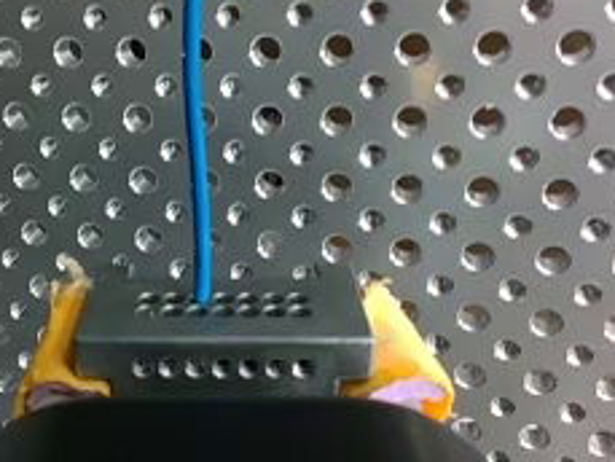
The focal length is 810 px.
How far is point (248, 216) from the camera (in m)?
0.248
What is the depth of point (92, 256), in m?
0.266
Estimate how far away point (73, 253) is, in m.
0.267
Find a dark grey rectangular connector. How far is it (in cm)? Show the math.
Position in the image: (275, 342)
Endpoints: (78, 334), (368, 330)
Size in the image = sqrt((368 - 78)**2 + (334 - 330)**2) = 290 px
Real size ~ 4.1 cm
Depth = focal length * real size / size in the image = 810 * 4.1 / 290 = 11.5 cm
